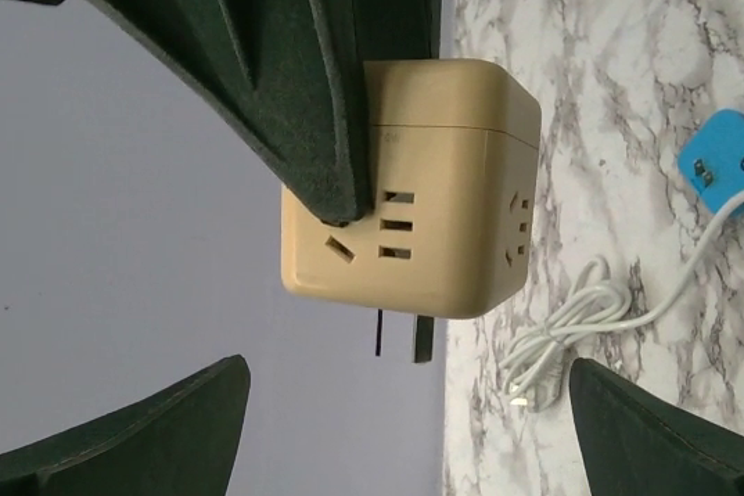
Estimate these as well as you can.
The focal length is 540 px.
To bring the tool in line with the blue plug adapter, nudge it right.
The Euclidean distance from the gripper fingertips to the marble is 448 mm.
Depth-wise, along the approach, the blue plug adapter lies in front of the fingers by 243 mm.
